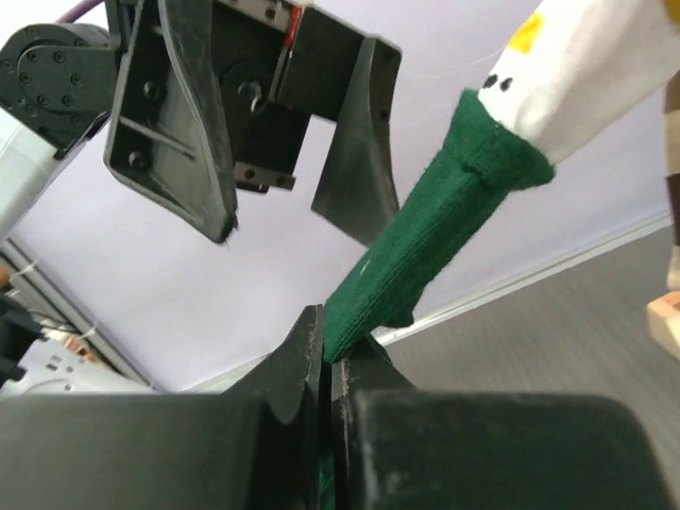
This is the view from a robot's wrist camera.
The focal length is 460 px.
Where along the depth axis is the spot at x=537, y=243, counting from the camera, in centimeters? Roughly 72.3 centimeters from the viewpoint.
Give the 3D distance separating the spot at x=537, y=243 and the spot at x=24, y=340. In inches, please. Estimated: 26.6 inches.
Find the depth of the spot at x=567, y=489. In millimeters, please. Maybe 30 millimeters.
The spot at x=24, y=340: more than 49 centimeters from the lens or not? no
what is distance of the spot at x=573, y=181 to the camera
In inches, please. Roughly 26.6 inches from the viewpoint.
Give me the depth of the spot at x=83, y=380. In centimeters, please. It's 38.8 centimeters away.
